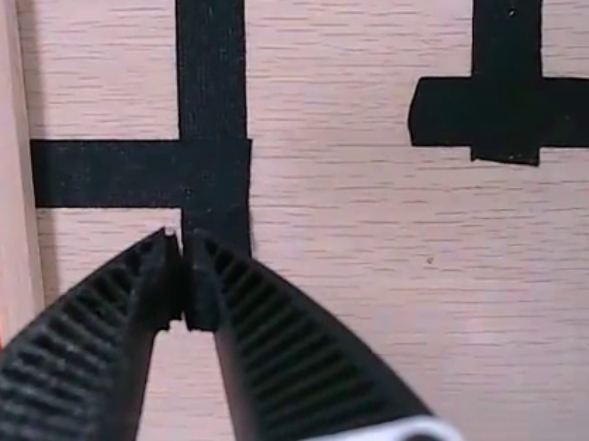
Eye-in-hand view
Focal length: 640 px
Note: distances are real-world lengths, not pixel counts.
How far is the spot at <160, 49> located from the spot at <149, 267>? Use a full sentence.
Measured point to point, the spot at <160, 49> and the spot at <149, 267> are 75 mm apart.

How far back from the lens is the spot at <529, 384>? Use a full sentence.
The distance between the camera and the spot at <529, 384> comes out to 189 mm.

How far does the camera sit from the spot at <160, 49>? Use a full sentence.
Seen from the camera, the spot at <160, 49> lies at a depth of 167 mm.

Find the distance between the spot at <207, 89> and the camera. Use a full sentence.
Measured from the camera, the spot at <207, 89> is 169 mm away.

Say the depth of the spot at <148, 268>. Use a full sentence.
The estimated depth of the spot at <148, 268> from the camera is 116 mm.

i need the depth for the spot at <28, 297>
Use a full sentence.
Along the camera's viewing axis, the spot at <28, 297> is 167 mm out.

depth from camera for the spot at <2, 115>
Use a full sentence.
From the lens, the spot at <2, 115> is about 159 mm away.

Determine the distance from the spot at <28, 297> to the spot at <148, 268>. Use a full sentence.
In the real scene, the spot at <28, 297> and the spot at <148, 268> are separated by 68 mm, point to point.

